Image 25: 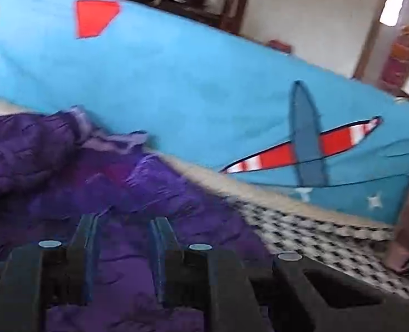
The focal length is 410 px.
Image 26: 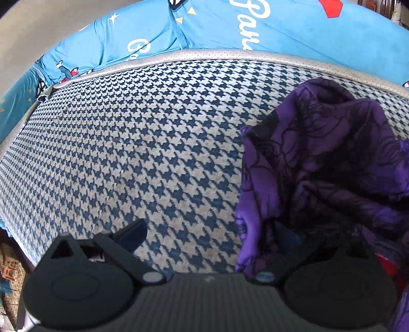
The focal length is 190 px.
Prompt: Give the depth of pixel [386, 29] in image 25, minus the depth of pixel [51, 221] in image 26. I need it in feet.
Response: 11.5 ft

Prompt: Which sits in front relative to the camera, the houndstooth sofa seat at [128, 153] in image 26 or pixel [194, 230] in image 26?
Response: Pixel [194, 230] in image 26

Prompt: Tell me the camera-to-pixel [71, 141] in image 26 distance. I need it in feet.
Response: Approximately 1.1 ft

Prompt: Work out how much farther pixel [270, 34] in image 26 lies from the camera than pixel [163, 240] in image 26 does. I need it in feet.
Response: Approximately 0.3 ft

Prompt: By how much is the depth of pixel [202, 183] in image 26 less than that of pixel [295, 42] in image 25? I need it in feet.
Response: 11.6 ft

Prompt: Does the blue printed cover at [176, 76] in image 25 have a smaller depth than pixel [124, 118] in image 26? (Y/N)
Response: N

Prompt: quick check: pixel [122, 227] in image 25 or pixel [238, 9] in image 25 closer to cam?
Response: Pixel [122, 227] in image 25

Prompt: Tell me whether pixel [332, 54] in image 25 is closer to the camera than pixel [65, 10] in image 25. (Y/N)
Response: N

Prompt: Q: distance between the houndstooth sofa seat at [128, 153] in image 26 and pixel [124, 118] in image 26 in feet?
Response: Approximately 0.3 ft

